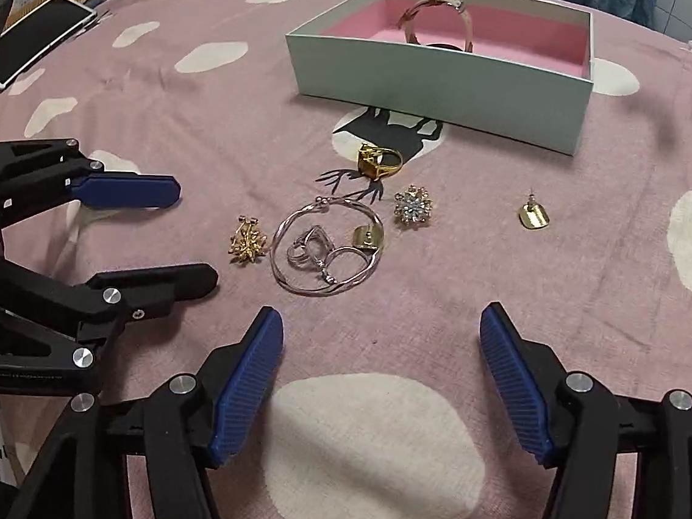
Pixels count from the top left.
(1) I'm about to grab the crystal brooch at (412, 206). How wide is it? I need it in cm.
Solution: Approx. 1.7cm
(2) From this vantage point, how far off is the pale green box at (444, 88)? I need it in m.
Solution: Approx. 0.205m
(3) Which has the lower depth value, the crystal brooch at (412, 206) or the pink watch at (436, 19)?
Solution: The crystal brooch
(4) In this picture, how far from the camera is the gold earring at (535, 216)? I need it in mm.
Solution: Approx. 164mm
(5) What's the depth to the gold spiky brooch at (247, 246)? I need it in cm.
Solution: Approx. 16.0cm
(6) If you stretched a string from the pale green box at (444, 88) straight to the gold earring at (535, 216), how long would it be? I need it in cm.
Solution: Approx. 9.1cm
